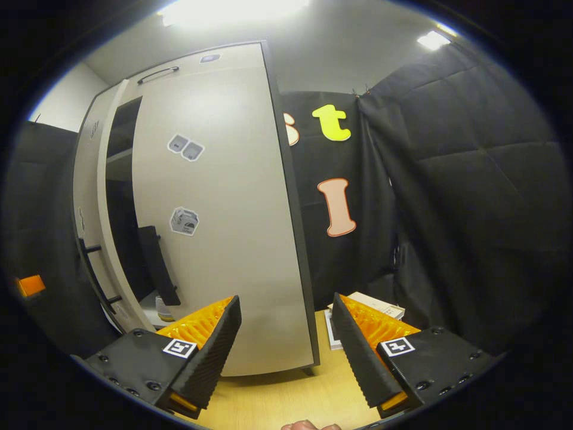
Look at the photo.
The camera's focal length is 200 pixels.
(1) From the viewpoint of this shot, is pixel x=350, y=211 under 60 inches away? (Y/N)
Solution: Y
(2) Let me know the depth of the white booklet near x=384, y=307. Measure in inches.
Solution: 21.9 inches
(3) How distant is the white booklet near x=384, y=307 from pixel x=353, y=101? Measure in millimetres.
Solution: 1213 millimetres
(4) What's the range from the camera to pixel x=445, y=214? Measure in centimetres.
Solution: 54.5 centimetres
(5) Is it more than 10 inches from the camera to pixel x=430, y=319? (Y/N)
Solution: Y
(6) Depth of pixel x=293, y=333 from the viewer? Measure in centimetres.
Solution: 30.9 centimetres
